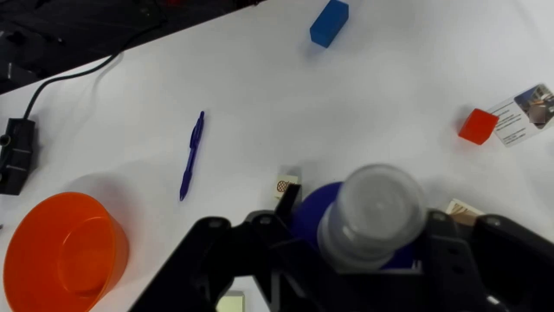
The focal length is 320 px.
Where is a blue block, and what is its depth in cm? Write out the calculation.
Position in the image: (330, 22)
Edge pixels: (319, 15), (340, 29)
Size in the image = √((340 − 319)² + (29 − 15)²) = 25 px
True size ≈ 3.7 cm
Depth = focal length × true size ÷ size in the image = 320 × 3.7 ÷ 25 = 47.4 cm
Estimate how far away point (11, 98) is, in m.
0.624
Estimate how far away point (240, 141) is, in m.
0.483
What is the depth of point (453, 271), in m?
0.088
